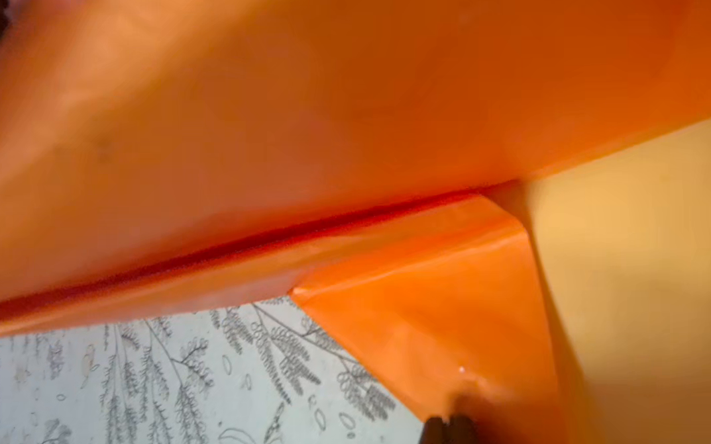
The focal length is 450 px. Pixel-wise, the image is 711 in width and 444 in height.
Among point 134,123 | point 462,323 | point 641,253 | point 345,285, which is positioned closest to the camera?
point 134,123

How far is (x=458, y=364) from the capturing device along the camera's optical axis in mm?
100

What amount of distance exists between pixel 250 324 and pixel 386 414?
0.062 m

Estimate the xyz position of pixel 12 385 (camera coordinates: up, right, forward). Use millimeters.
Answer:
(-87, -192, 314)

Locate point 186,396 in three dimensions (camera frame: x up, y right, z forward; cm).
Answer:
(-5.8, -5.8, 18.2)

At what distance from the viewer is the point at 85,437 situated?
236 millimetres

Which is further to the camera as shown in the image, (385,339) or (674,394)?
(385,339)

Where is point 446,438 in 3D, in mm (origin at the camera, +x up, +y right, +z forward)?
(-39, 18, 87)

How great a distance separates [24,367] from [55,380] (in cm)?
4.8

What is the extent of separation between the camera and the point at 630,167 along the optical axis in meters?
0.078

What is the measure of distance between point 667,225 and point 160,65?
82 mm

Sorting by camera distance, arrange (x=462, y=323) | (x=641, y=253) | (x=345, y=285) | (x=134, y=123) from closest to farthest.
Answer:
(x=134, y=123)
(x=641, y=253)
(x=462, y=323)
(x=345, y=285)

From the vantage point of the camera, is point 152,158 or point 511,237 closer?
point 152,158

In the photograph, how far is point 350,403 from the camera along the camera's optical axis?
12.5 centimetres

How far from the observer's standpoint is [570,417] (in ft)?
0.272

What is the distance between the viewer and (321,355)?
0.135 metres

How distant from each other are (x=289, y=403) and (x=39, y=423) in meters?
0.199

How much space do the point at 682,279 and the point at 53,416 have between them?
29.1cm

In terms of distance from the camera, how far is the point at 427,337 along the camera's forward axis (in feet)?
0.348

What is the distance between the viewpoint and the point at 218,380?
0.169 metres

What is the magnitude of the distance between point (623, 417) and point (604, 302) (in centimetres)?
2.0

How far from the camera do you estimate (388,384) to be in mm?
115
